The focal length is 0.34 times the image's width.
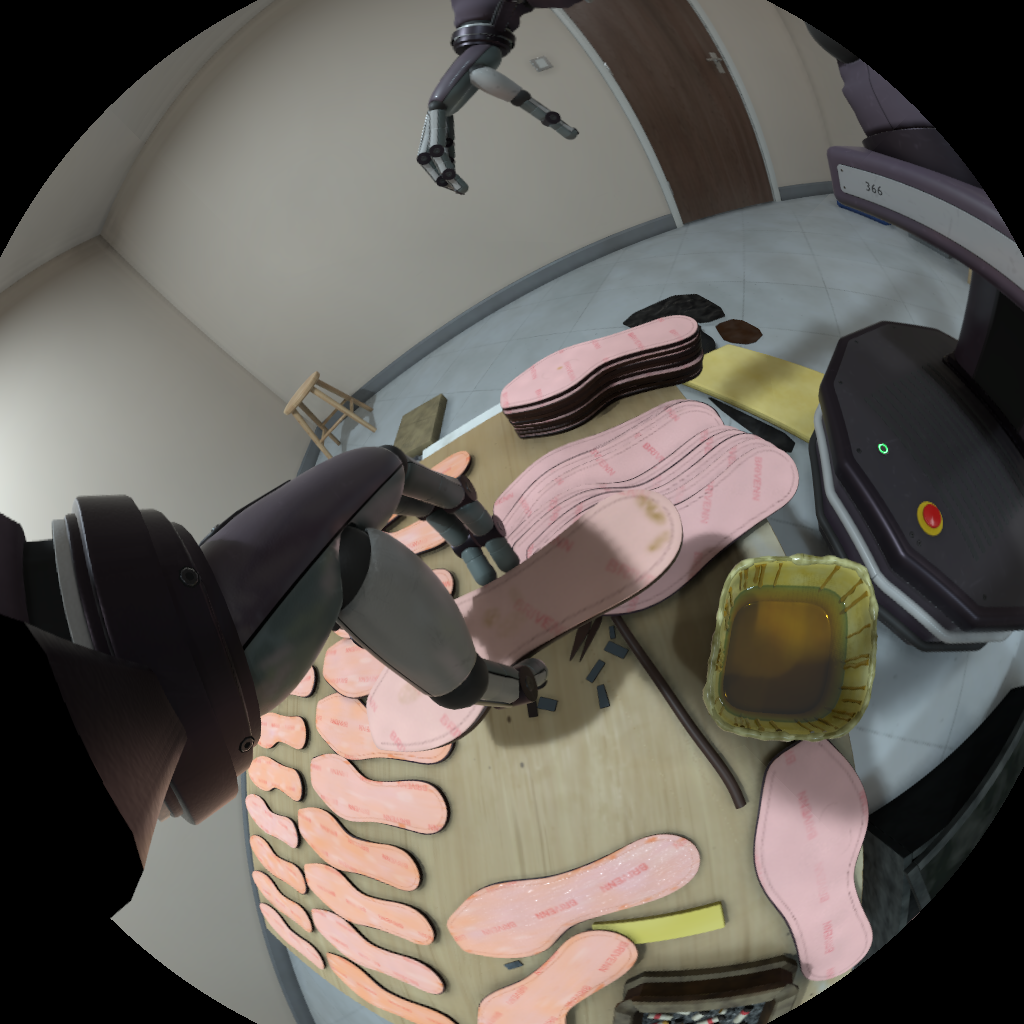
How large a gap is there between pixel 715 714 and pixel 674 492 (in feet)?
0.584

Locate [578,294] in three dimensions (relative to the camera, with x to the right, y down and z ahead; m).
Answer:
(0.316, -1.034, 1.393)

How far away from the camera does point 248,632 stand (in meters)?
0.045

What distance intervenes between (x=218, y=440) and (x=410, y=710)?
6.874ft

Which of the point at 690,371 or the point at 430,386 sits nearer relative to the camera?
the point at 690,371

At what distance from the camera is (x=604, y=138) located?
95.2 cm

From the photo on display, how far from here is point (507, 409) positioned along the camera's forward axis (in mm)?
376

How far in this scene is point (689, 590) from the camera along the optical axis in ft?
0.767

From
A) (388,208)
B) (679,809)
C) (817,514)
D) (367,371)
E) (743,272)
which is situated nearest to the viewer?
(679,809)

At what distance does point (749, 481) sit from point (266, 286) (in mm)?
2349

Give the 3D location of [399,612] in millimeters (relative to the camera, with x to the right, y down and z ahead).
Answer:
(-28, 25, 79)

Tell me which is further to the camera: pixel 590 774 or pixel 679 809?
pixel 590 774

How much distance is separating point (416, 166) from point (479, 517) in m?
1.949

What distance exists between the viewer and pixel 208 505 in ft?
4.207

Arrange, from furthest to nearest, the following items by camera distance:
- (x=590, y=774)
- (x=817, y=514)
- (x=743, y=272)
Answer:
(x=743, y=272)
(x=817, y=514)
(x=590, y=774)

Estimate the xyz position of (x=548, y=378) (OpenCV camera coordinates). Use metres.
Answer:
(0.041, -0.148, 0.362)

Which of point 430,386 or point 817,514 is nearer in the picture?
point 817,514

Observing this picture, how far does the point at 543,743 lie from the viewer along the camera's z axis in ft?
0.751

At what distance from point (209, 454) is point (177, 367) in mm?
629

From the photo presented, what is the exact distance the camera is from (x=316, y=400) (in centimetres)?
204.9

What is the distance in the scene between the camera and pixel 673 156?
3.248 feet

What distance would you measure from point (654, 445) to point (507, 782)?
323 millimetres

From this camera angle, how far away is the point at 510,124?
2.931 feet
